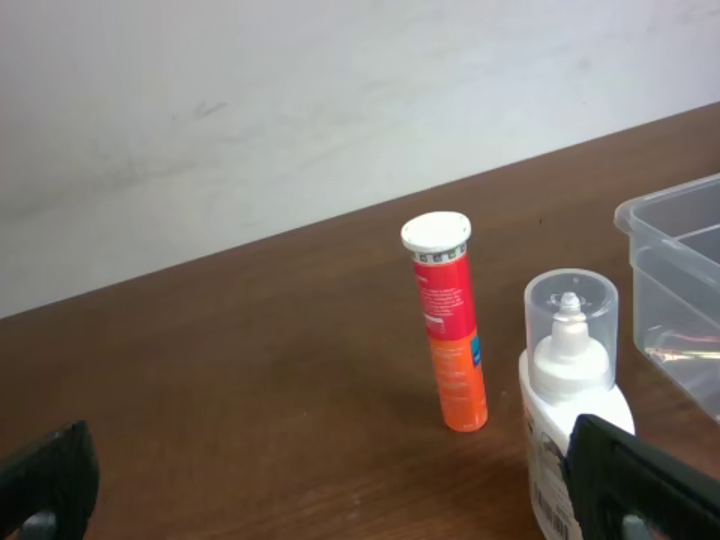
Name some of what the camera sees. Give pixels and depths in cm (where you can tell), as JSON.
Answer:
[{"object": "tube", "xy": [444, 320], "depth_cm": 25.6}, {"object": "bottle", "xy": [572, 405]}]

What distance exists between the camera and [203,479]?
0.318 meters

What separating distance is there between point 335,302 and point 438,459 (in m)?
0.203

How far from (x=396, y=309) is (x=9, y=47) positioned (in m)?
0.474

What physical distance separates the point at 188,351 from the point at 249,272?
136mm

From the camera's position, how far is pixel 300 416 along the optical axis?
1.139ft

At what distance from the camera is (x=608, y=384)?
187mm

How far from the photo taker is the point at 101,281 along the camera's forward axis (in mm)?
607

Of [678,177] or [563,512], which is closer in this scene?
[563,512]

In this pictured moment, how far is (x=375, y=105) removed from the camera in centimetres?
58.4

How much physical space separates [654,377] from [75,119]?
58.7 cm

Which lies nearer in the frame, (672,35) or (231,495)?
(231,495)

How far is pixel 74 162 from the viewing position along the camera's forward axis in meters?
0.538

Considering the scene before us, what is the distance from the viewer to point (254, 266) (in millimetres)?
570

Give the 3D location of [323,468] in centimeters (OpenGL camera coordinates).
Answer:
(-2.3, -12.5, -30.5)

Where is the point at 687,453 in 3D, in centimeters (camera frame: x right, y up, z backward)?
(17.1, -9.6, -26.0)

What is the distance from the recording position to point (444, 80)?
58.8 cm

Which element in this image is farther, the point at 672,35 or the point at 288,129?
the point at 672,35
